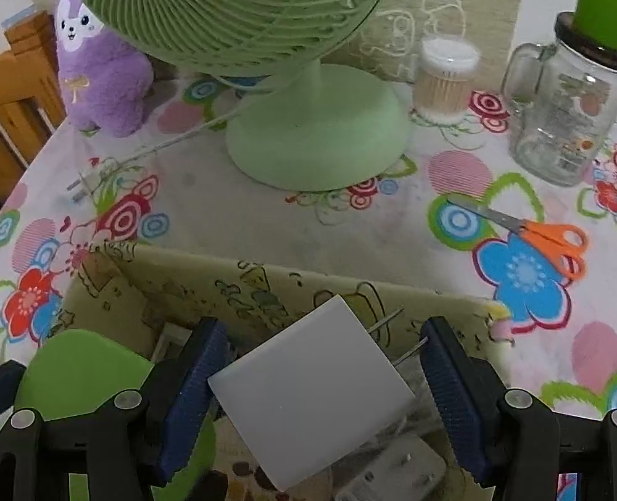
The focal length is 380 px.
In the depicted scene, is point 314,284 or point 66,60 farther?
point 66,60

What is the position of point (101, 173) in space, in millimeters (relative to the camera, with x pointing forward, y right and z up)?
(347, -215, 76)

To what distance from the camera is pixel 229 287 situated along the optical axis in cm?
16.4

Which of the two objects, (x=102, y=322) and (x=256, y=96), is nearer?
(x=102, y=322)

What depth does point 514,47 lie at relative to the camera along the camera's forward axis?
0.322m

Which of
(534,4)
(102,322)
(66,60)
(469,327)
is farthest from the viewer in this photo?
(66,60)

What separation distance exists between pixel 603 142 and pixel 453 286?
0.179 metres

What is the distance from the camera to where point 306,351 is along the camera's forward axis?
0.323 feet

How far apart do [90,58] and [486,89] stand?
16.95 inches

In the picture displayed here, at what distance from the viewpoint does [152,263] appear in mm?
167

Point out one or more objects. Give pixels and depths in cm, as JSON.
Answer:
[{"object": "white square tile", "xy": [313, 391], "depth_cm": 9.4}, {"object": "table", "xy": [326, 212], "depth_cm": 29.2}, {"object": "open fabric storage bin", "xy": [264, 286], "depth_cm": 15.9}, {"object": "white plug adapter", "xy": [387, 484], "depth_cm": 13.5}]

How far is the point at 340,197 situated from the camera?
0.981 ft

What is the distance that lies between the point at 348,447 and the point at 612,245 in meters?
0.300

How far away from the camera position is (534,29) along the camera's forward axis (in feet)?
0.976

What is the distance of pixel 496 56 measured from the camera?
335mm

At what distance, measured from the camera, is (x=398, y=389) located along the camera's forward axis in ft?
0.306

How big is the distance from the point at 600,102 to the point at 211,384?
0.994 ft

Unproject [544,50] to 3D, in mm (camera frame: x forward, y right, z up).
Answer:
(227, 186, 155)
